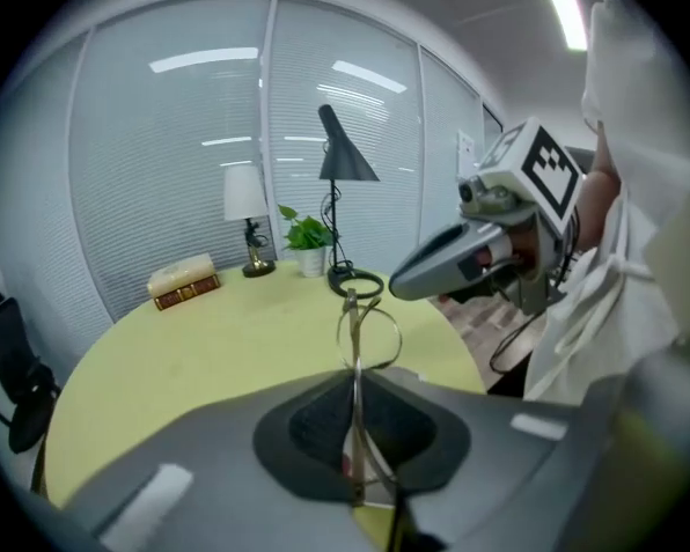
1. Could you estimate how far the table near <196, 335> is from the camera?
30.9 cm
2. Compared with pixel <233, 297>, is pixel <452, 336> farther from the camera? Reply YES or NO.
NO
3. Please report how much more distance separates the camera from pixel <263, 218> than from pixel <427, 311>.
43.4 cm
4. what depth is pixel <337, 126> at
36.6 cm
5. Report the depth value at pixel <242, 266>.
71.7 cm
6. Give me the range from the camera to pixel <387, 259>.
127.5 cm
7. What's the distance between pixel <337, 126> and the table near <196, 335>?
59.6 cm
